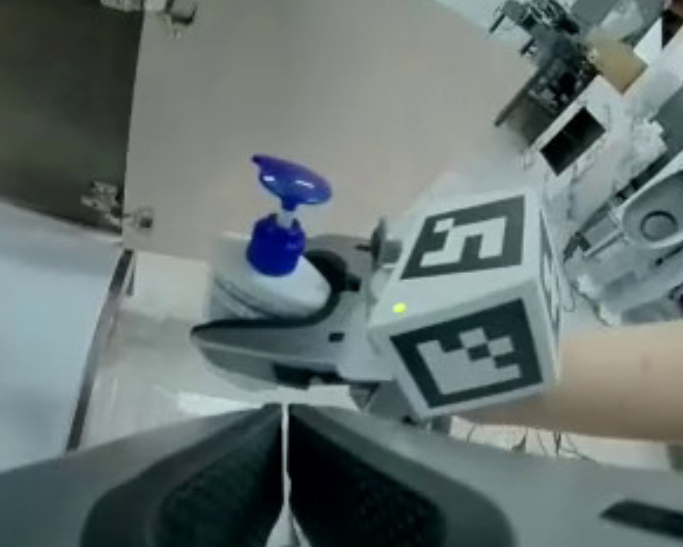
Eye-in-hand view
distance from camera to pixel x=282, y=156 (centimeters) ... 37
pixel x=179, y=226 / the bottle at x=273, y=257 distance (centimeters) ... 33
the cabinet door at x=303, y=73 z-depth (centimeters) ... 29
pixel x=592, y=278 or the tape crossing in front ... not in view
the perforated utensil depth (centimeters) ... no perforated utensil visible
